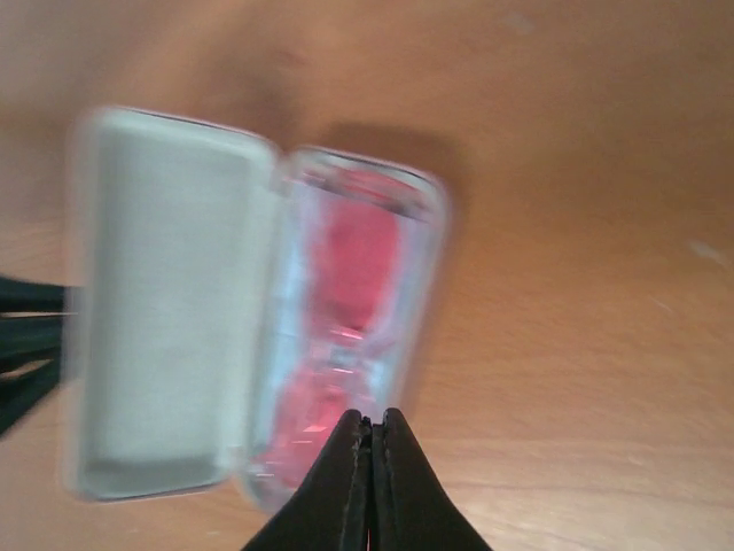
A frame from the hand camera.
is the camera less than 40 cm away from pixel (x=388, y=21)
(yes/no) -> yes
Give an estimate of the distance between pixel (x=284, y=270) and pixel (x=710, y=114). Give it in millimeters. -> I get 150 mm.
